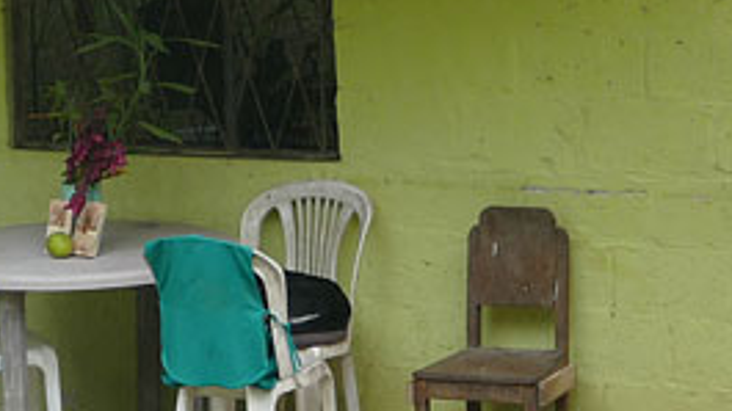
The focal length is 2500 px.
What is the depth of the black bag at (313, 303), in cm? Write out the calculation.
Opposite edges: (299, 271), (299, 347)
Physical span: about 24.9 cm
Span in the image = 347 - 271 = 76 px
Depth = focal length * physical span / span in the image = 2500 * 24.9 / 76 = 819.1 cm
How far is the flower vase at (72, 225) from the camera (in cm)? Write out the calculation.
Opposite edges: (91, 192), (91, 259)
Physical span: about 22.4 cm
Span in the image = 259 - 192 = 67 px
Depth = focal length * physical span / span in the image = 2500 * 22.4 / 67 = 835.8 cm
